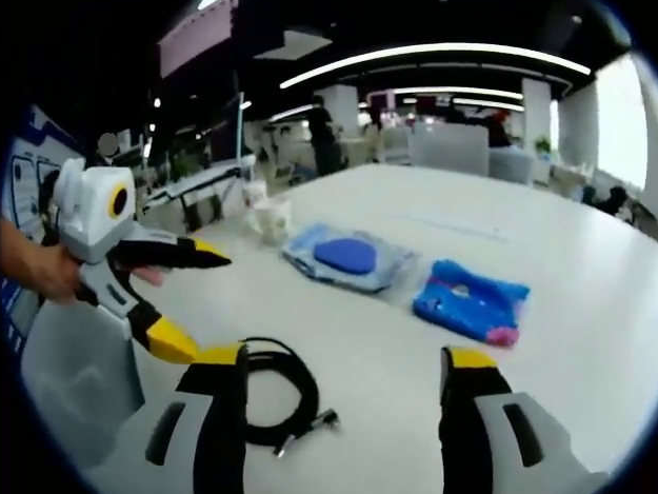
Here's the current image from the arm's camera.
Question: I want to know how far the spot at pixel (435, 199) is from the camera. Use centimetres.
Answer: approximately 55.4 centimetres

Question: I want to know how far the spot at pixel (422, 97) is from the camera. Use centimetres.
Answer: approximately 256.2 centimetres

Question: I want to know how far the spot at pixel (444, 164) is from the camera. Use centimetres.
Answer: approximately 106.4 centimetres

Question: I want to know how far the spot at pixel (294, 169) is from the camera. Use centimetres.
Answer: approximately 441.0 centimetres

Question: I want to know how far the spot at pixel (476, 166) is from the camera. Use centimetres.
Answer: approximately 94.7 centimetres

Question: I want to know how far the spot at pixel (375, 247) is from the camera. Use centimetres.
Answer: approximately 35.6 centimetres

